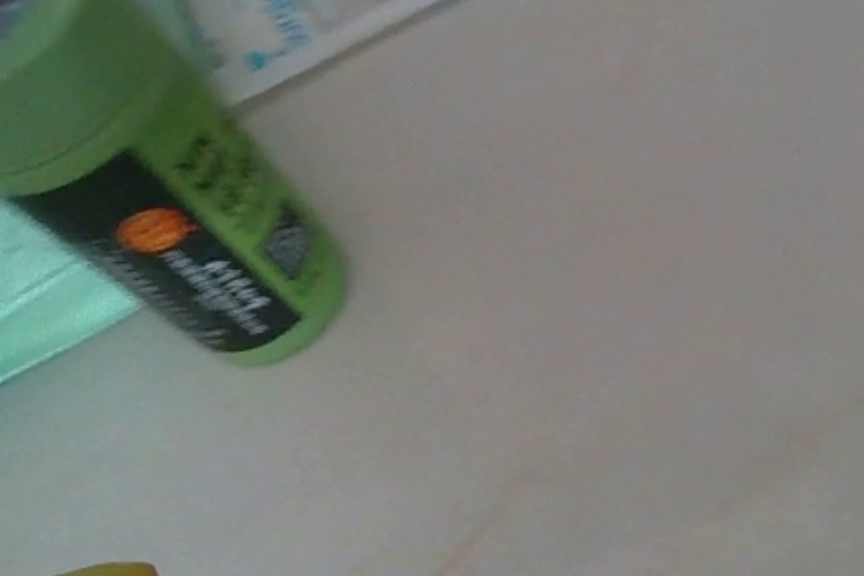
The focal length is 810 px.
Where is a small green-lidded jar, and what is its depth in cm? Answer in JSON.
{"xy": [41, 78], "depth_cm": 14.3}
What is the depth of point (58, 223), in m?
0.166
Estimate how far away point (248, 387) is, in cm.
22.5
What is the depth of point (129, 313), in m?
0.243
